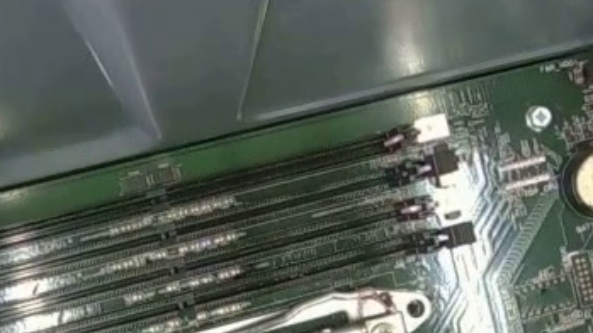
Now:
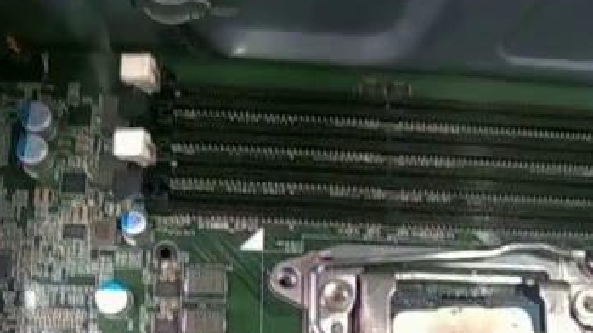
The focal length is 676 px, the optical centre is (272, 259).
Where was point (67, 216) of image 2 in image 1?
out of view
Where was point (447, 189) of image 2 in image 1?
[234, 261]
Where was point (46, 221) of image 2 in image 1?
out of view
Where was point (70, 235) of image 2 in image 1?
out of view
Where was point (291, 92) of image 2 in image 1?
[57, 215]
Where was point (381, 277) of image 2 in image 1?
out of view
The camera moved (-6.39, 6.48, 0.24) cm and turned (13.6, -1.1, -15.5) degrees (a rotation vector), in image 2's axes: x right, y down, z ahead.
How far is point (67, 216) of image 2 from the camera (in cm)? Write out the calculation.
Match in image 1: out of view, so can't triangulate
Estimated depth: about 18.2 cm
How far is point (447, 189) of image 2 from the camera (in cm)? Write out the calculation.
Match in image 1: (234, 261)
Lens distortion: small
With the camera's turn undone = (234, 261) rotated by (-13.6, 1.1, 15.5) degrees = (225, 414)
Shift in y = 414 - 189 = 225 px
Pixels from centre = 414 - 259 = 155 px
Depth = (focal length * move down - pixels from centre * move ahead) / shift = (676 * 6.48 - 155 * 0.24) / 225 = (4380.48 - 37.2) / 225 = 4343.28 / 225 = 19.3 cm
